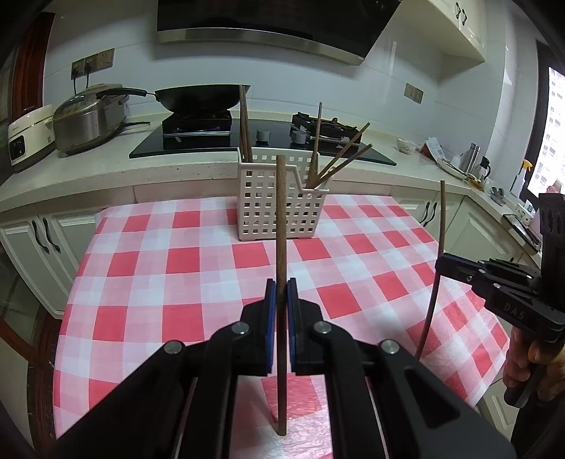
Now find how far the surface at (280,60) is from the surface at (403,138). 92.5 cm
Is the surface at (115,358) or the surface at (280,60) the nearer one? the surface at (115,358)
Determine whether the surface at (303,179) or the surface at (282,57) is closer to the camera. the surface at (303,179)
Depth estimate for the surface at (403,138), please. 118.1 cm
